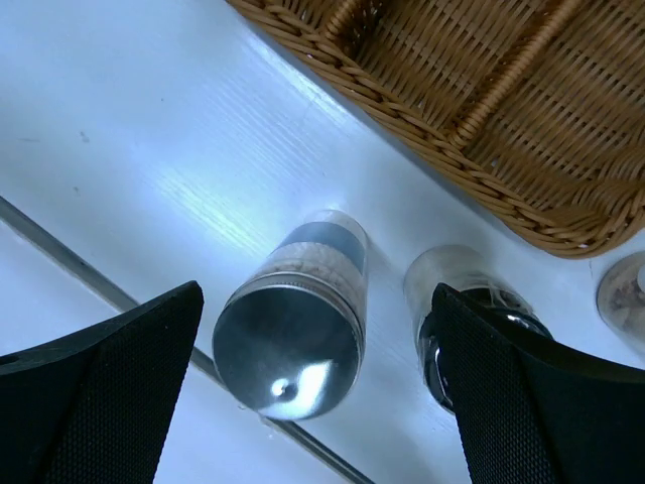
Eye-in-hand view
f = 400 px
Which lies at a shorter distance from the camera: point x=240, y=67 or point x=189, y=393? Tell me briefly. Between point x=240, y=67 and point x=189, y=393, the one more in the foreground is point x=240, y=67.
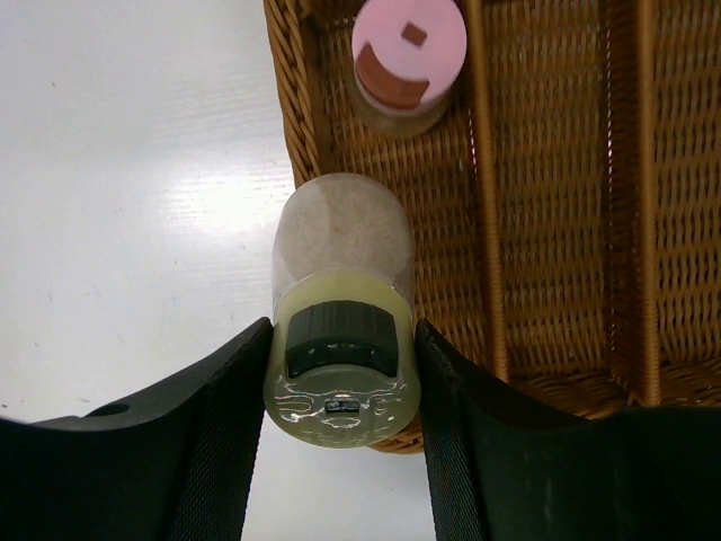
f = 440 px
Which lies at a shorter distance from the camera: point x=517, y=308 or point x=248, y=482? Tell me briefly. Between point x=517, y=308 and point x=248, y=482, the one more in the foreground is point x=248, y=482.
